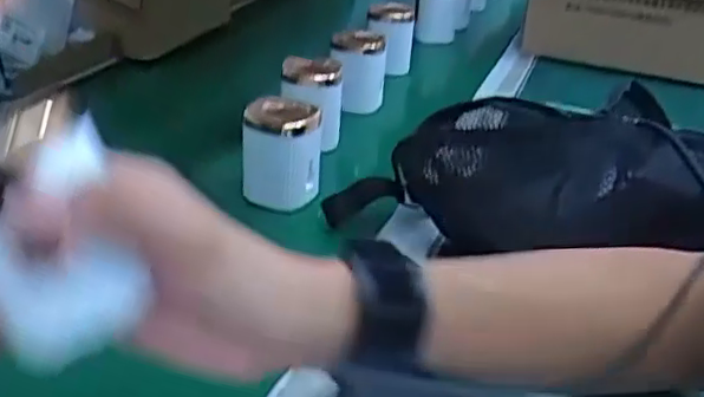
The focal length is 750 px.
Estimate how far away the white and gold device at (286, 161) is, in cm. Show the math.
Edge pixels: (281, 97), (282, 212)
Real size ~ 8.9 cm
Size in pixels = sqrt((282 - 281)**2 + (212 - 97)**2) = 115 px
Depth = focal length * real size / size in pixels = 750 * 8.9 / 115 = 58.0 cm
